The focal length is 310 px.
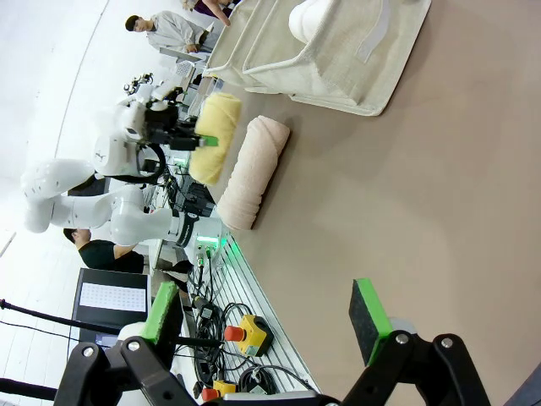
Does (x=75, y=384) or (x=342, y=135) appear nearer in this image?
(x=75, y=384)

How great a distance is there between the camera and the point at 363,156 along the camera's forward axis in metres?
0.374

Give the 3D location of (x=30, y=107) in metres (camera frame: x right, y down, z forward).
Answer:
(-3.657, -1.530, 3.414)

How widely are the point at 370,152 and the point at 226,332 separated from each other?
20.90 inches

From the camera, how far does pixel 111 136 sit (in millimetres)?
616

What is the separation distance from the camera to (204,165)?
2.702ft

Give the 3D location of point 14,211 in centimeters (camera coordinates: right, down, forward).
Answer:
(-359.9, 3.1, 320.8)

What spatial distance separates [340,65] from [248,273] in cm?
67.1

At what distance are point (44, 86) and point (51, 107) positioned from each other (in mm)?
358

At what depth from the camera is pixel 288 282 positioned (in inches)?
17.56

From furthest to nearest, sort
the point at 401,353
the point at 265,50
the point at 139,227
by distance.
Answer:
the point at 139,227 → the point at 265,50 → the point at 401,353

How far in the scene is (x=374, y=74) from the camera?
353 millimetres

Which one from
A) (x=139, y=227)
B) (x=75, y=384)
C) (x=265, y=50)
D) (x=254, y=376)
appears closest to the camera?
(x=75, y=384)

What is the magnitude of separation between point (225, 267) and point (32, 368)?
229.9 centimetres

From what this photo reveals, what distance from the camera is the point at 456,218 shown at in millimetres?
244

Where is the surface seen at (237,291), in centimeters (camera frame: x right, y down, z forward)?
(-10.0, 25.0, 89.9)

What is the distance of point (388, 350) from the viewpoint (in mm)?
97

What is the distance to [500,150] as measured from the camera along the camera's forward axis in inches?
8.43

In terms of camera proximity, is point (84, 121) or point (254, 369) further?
point (84, 121)

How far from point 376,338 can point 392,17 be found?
1.287 feet

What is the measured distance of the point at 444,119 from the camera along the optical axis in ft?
0.904

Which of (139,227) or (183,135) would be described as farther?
(139,227)

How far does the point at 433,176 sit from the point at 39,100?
5079 millimetres
